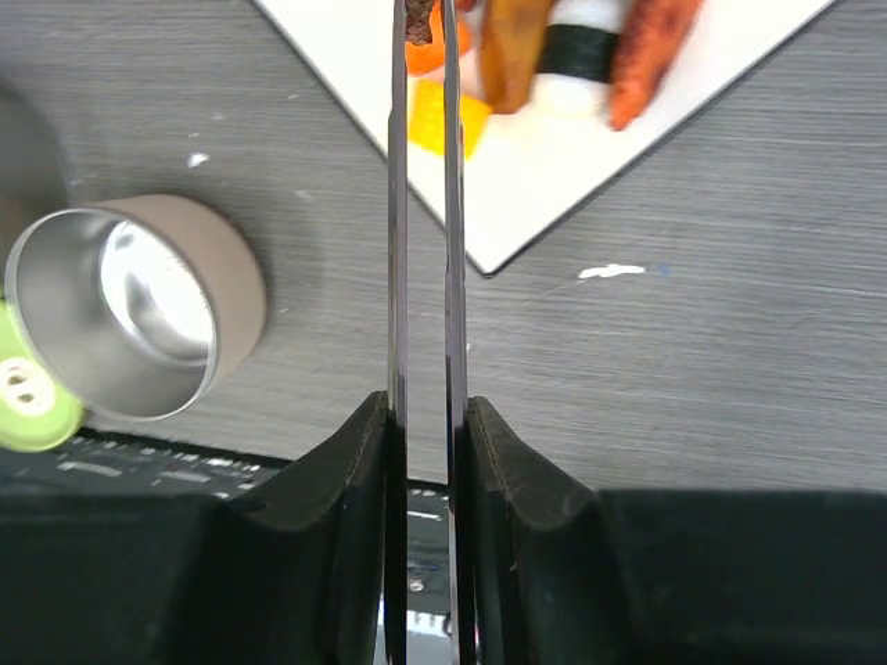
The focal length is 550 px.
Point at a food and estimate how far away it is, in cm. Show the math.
Position in the image: (657, 27)
Edge pixels: (617, 47), (669, 69)
Size in the image = √((669 - 617)² + (69 - 47)²) = 56 px
Physical size ≈ 2.3 cm
Depth = focal length × physical size / size in the image = 550 × 2.3 / 56 = 22.6 cm
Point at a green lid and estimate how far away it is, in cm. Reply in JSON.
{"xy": [42, 414], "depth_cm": 37.6}
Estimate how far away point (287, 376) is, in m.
0.343
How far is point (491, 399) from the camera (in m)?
0.325
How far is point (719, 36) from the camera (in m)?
0.226
